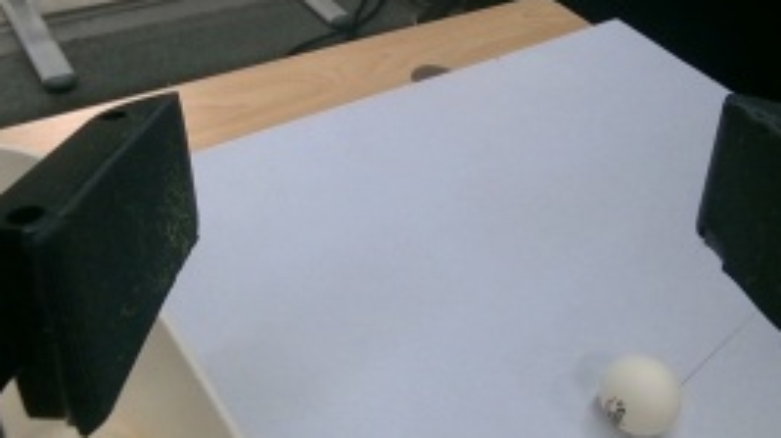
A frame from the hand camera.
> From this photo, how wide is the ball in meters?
0.040 m.
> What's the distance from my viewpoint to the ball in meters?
0.313 m.
